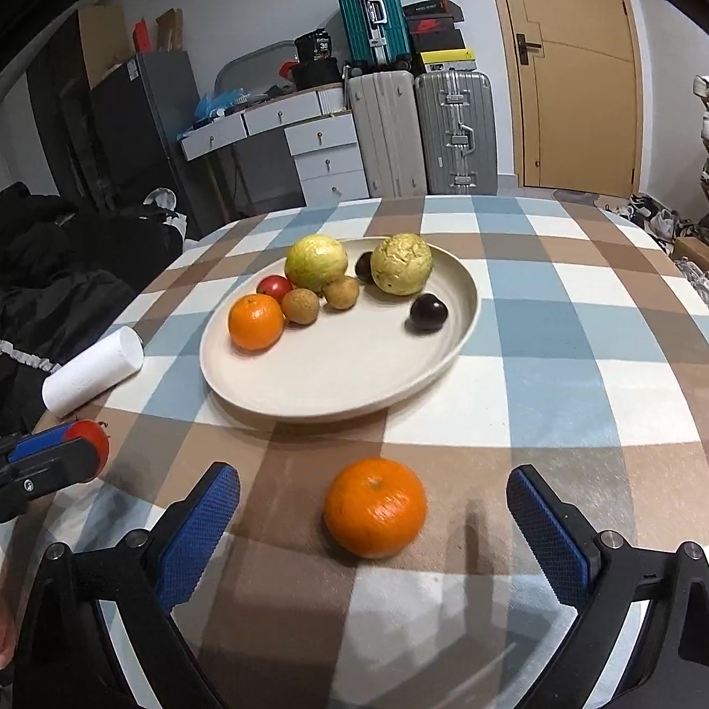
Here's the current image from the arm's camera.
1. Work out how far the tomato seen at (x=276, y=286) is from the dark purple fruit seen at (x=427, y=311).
It comes to 12.4 cm.
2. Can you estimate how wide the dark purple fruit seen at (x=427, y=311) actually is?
Close to 2.3 cm.
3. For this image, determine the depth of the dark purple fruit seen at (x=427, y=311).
The camera is 20.7 cm from the dark purple fruit seen at (x=427, y=311).
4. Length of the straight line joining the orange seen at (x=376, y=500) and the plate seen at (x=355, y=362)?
Just about 11.1 cm.
